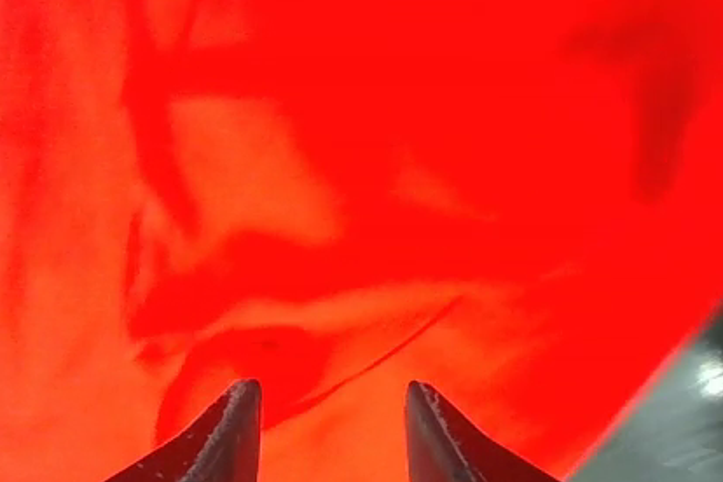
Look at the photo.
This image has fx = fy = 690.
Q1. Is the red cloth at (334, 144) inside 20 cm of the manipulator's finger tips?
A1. yes

